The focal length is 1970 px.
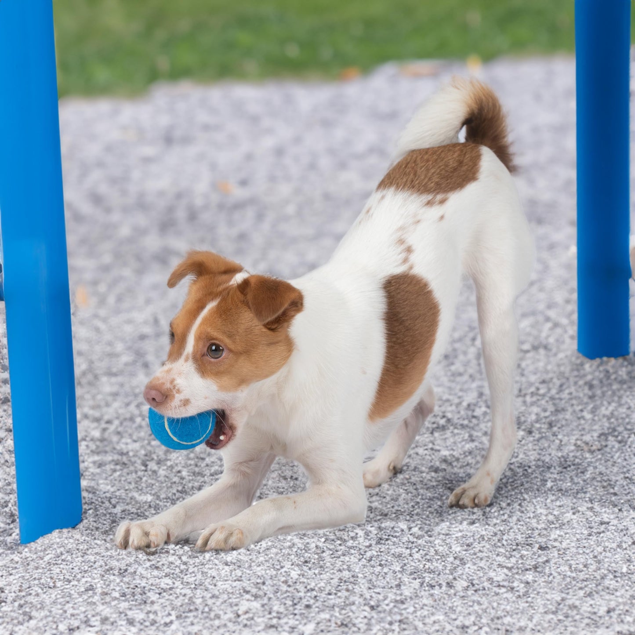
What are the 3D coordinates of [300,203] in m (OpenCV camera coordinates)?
(-0.13, -0.90, 15.48)

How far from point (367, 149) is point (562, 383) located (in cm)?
879

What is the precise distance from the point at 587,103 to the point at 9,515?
340cm

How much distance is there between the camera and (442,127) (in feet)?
24.3

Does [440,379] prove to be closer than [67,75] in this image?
Yes

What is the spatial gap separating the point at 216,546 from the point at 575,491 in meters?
1.61

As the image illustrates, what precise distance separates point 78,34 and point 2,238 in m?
22.9

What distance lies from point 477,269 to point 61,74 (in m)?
17.7

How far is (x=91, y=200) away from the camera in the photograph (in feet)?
51.4

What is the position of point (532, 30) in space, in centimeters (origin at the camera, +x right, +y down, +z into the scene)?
(284, -379, 2603)

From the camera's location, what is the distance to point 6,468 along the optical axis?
6555 mm

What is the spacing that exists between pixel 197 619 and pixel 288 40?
21.5m

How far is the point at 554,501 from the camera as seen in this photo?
6.57m

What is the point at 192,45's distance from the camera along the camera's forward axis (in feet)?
85.0

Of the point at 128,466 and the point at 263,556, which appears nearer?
the point at 263,556

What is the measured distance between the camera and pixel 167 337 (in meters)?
10.9

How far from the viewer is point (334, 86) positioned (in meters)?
21.5

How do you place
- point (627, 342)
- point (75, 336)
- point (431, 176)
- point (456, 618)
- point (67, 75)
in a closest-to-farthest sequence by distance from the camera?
point (456, 618)
point (431, 176)
point (627, 342)
point (75, 336)
point (67, 75)

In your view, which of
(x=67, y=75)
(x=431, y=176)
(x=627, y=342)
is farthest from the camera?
(x=67, y=75)

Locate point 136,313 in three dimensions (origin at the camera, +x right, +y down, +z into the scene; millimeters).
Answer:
(-1069, -21, 11680)

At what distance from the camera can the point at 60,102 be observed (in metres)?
20.9

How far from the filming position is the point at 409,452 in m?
7.86

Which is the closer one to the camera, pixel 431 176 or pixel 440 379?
pixel 431 176
